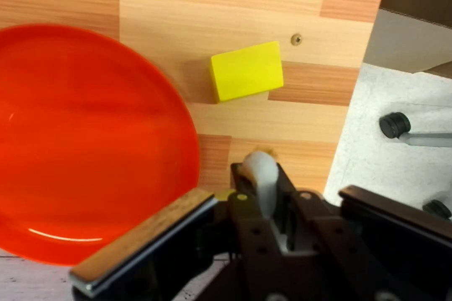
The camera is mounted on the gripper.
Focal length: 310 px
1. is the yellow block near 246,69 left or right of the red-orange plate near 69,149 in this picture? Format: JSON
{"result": "right"}
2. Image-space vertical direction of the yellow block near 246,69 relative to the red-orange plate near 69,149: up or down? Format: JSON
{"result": "up"}
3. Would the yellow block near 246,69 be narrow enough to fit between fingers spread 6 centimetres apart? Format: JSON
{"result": true}
